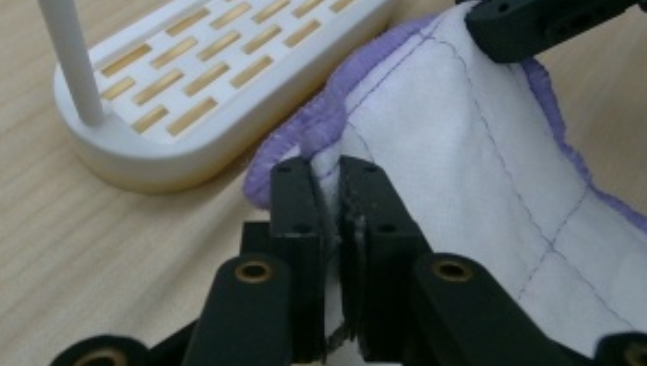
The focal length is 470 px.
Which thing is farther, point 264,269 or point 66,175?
point 66,175

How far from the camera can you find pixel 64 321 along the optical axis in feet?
0.45

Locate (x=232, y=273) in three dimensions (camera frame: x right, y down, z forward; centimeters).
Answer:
(-1.4, 1.3, 7.0)

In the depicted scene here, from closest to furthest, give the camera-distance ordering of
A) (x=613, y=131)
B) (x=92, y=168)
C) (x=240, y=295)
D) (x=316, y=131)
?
(x=240, y=295)
(x=316, y=131)
(x=92, y=168)
(x=613, y=131)

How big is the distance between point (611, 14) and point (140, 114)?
0.486 ft

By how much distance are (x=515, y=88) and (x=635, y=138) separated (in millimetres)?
101

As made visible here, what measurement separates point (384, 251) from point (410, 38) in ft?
0.26

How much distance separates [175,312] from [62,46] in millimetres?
84

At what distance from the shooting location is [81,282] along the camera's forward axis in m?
0.14

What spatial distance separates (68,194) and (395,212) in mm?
122

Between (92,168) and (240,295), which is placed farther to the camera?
(92,168)

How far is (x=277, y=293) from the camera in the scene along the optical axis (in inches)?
2.60

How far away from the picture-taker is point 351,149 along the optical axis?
4.50 inches

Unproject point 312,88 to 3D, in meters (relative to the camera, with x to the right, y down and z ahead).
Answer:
(-0.005, -0.039, 0.192)

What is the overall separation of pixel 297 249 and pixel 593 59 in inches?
9.09

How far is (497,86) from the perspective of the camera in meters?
0.15

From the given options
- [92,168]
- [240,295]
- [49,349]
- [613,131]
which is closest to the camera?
[240,295]

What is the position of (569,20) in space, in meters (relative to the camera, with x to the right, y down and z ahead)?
(0.070, -0.046, 0.137)

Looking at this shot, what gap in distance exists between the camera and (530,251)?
15.6 centimetres

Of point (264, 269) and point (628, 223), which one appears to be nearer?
point (264, 269)

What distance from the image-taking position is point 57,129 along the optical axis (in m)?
0.17

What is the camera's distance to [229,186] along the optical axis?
0.17 meters

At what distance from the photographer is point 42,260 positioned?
14.3 cm
